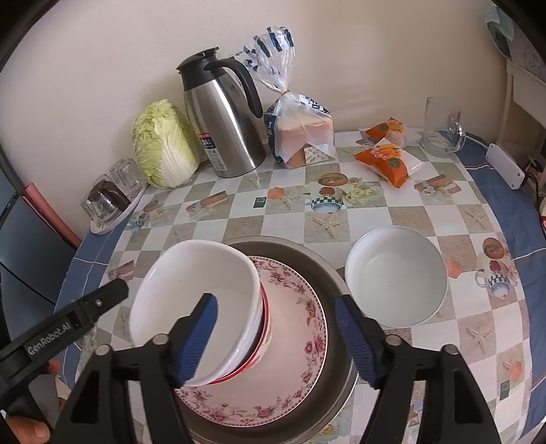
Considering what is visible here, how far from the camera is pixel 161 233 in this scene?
401 millimetres

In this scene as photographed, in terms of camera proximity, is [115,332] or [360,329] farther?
[115,332]

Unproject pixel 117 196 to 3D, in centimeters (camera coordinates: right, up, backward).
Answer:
(-41.9, 7.8, -46.8)

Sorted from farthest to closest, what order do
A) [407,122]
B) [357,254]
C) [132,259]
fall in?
[407,122]
[132,259]
[357,254]

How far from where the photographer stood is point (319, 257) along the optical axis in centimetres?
21.0

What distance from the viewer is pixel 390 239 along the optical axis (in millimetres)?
220

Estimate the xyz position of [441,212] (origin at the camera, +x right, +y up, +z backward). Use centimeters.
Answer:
(26.7, 2.1, -26.6)

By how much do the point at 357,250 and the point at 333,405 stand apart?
0.505 feet

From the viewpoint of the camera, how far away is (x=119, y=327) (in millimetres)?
279

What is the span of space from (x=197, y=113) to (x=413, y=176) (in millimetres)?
422

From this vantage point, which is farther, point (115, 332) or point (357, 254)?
point (115, 332)

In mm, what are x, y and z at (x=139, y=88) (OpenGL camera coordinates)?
(-365, 378, -424)

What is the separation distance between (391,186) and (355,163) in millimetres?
90

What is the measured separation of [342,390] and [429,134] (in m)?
0.488

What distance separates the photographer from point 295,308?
0.668 ft

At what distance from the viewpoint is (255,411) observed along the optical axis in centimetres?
13.8

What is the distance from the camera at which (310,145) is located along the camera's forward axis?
37.1cm

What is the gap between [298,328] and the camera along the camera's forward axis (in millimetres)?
192

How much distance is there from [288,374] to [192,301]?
11.4 cm

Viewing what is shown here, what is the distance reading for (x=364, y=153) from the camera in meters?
0.351

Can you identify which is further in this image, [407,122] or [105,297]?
[407,122]

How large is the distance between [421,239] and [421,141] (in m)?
0.314

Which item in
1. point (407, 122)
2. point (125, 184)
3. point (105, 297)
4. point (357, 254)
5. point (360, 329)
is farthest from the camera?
point (125, 184)
